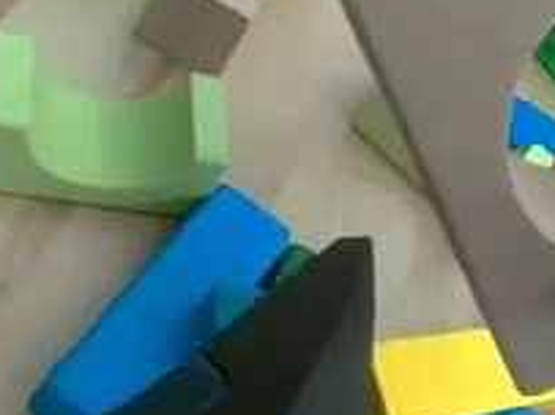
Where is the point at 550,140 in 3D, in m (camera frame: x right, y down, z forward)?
(0.104, -0.025, 0.324)

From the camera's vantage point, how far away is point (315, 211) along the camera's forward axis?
0.907 feet

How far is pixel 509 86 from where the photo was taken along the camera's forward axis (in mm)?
99

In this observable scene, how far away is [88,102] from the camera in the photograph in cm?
24.8

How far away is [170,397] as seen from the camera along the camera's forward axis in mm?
70

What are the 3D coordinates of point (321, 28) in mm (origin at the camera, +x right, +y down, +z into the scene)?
(17, -67, 326)

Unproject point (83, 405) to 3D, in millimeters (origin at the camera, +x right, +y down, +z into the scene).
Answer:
(-39, 41, 199)

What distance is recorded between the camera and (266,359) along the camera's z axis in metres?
0.077

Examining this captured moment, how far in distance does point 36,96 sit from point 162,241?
5.0cm

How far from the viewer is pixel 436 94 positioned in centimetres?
9.9

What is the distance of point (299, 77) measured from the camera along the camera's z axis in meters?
0.306

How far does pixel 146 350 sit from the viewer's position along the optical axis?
211 mm

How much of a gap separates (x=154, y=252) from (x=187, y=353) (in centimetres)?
3.8

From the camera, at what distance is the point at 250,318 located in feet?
0.274
